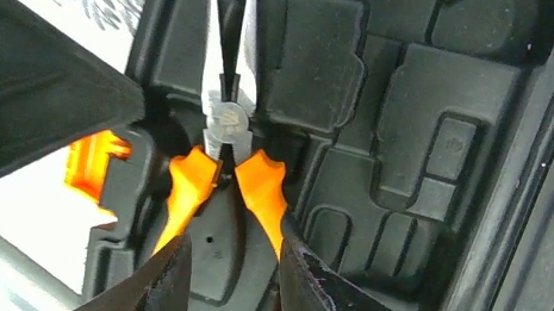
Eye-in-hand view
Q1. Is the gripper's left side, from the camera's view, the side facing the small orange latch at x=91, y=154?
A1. yes

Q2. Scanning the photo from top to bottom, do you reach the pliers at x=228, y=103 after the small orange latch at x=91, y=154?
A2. no

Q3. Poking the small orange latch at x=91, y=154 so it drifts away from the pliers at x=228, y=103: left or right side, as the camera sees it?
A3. right

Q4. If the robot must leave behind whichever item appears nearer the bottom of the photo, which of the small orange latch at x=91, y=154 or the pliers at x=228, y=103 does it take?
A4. the pliers

